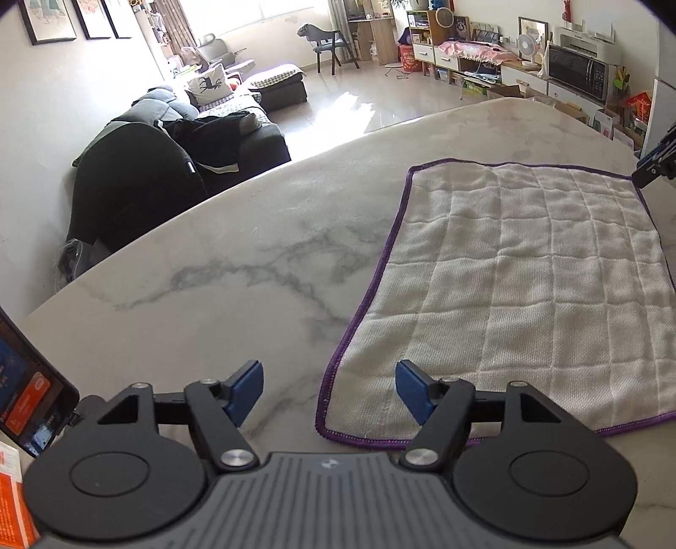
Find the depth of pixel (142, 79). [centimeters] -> approx. 193.2 centimetres
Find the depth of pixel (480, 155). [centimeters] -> approx. 30.8 centimetres
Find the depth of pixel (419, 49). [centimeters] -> approx. 246.5 centimetres
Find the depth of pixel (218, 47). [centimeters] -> approx. 311.2 centimetres
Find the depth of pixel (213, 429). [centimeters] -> approx. 7.1 centimetres
